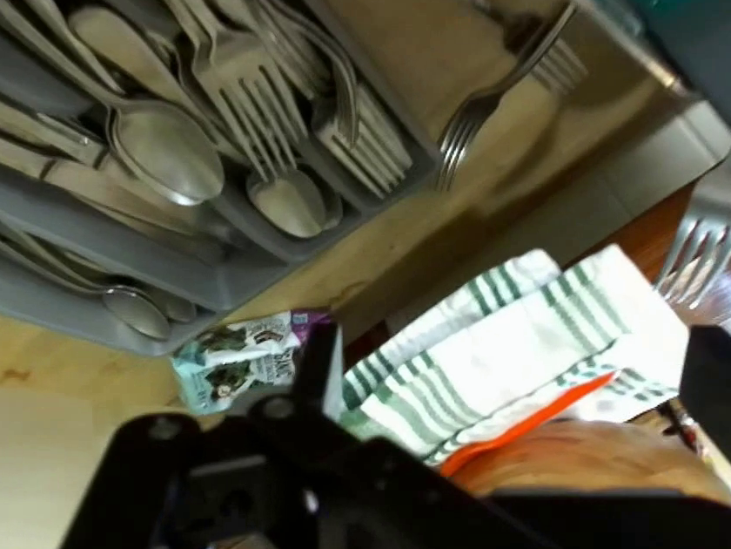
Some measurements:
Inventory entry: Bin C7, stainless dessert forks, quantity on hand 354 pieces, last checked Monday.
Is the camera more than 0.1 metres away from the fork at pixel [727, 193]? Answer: Yes.
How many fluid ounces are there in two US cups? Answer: There are 16 US fluid ounces in two US cups.
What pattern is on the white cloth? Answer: Green stripes
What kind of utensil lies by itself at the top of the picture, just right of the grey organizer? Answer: A fork
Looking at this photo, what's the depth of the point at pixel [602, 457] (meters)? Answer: 0.429 metres.
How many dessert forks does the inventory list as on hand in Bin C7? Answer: The inventory lists 354 pieces on hand.
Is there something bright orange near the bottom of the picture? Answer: Yes, there is
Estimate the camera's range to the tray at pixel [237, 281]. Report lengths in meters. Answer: 0.452 metres.
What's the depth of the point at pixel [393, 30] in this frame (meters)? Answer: 0.369 metres.
